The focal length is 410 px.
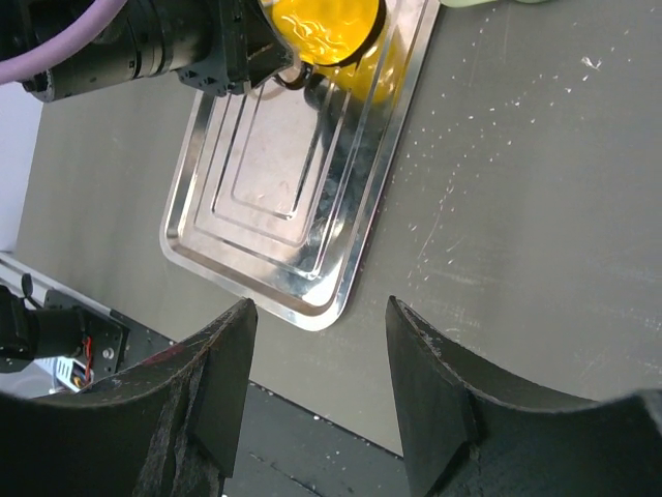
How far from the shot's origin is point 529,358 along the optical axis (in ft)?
0.908

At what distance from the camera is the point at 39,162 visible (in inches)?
26.00

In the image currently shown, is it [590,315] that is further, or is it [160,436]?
[590,315]

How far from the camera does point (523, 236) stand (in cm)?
28.4

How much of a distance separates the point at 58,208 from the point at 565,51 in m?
0.678

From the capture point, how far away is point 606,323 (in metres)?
0.256

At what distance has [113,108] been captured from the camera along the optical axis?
1.831ft

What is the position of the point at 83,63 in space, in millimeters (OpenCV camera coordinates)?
(-126, -96, 204)

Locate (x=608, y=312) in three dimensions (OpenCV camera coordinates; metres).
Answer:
(0.177, 0.038, 0.256)

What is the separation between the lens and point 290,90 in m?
0.400

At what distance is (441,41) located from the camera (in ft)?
1.067

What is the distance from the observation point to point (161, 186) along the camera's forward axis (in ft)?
1.615

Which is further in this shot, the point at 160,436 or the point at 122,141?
the point at 122,141

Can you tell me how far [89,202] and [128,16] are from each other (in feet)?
1.420

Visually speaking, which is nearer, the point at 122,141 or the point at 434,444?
the point at 434,444

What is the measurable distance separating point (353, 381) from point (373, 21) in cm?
30.7

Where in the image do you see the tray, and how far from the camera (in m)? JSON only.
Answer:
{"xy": [279, 290], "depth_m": 0.388}

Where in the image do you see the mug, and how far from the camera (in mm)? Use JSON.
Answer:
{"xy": [321, 26], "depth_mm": 319}

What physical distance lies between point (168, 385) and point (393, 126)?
0.306m
